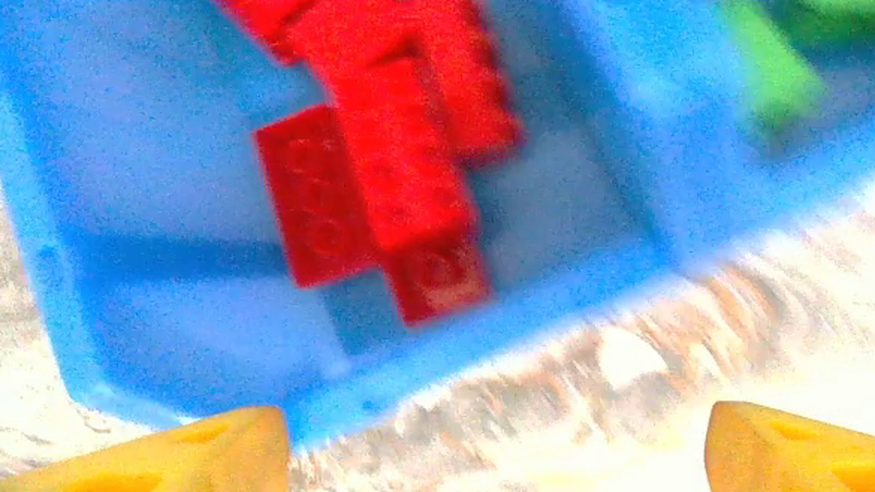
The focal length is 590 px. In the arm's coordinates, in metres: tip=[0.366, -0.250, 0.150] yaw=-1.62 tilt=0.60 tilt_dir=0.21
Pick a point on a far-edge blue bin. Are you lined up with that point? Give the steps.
Far-edge blue bin: pixel (138, 93)
Where the gripper would land if lowered vertically: (554, 354)
Gap right in the image ≈ -0.137 m
Gap up in the image ≈ 0.091 m
Image right, in the arm's axes = (cos(yaw), sin(yaw)) = (cos(-1.62), sin(-1.62)) = (-0.049, -0.999)
Image up, in the arm's axes = (-sin(yaw), cos(yaw)) = (0.999, -0.049)
Move = gap right * image right + gap up * image up = -0.137 * (-0.049, -0.999) + 0.091 * (0.999, -0.049) = (0.098, 0.132) m
New position = tip + move = (0.366, -0.250) + (0.098, 0.132) = (0.464, -0.118) m
Distance to move = sqrt(0.098^2 + 0.132^2) = 0.164 m
Lined up (within 0.02 m)? 0.164 >= 0.02, so no
